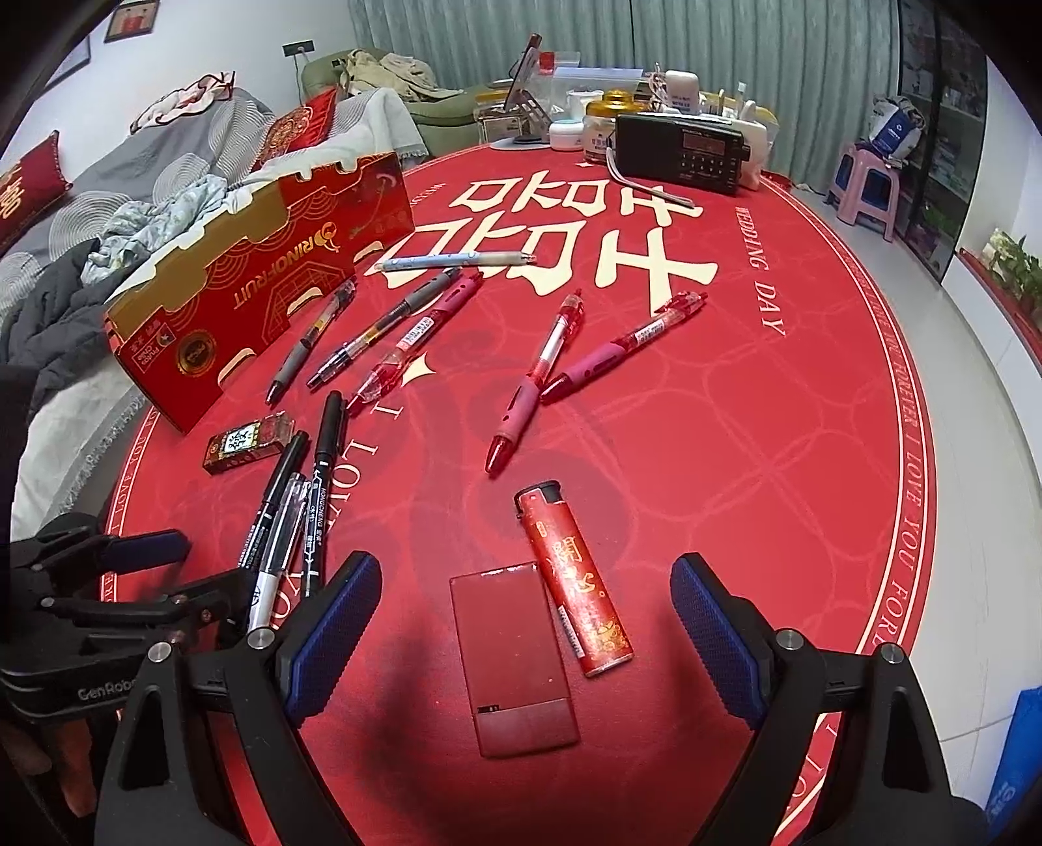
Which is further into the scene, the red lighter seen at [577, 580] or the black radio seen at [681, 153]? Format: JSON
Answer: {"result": "black radio"}
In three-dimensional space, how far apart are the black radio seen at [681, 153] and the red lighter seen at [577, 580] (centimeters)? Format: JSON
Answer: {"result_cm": 48.1}
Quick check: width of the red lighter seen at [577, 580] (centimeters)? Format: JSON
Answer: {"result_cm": 1.9}
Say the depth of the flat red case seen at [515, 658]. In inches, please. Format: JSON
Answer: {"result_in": 4.8}
